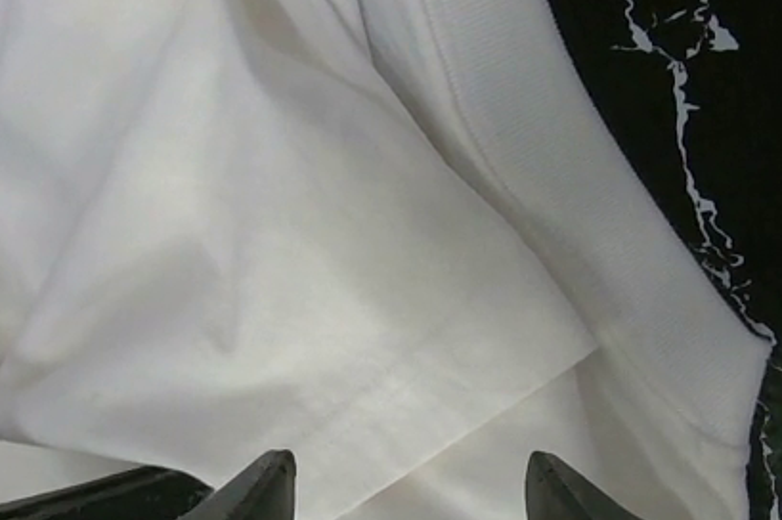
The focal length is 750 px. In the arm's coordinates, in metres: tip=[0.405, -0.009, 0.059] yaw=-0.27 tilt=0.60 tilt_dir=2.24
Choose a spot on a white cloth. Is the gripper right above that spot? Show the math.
White cloth: pixel (194, 190)
Where the gripper would land: (486, 382)
Error right in the image: about -0.083 m
Error up in the image: about 0.035 m
Image right, in the arm's axes = (cos(yaw), sin(yaw)) = (cos(-0.27), sin(-0.27)) = (0.964, -0.267)
Image up, in the arm's axes = (-sin(yaw), cos(yaw)) = (0.267, 0.964)
Move = error right * image right + error up * image up = -0.083 * (0.964, -0.267) + 0.035 * (0.267, 0.964) = (-0.071, 0.056) m
Goal = tip + move = (0.405, -0.009) + (-0.071, 0.056) = (0.334, 0.047) m
Length of the move = sqrt((-0.071)^2 + 0.056^2) = 0.090 m
Lined up (within 0.02 m)? 0.090 >= 0.02, so no
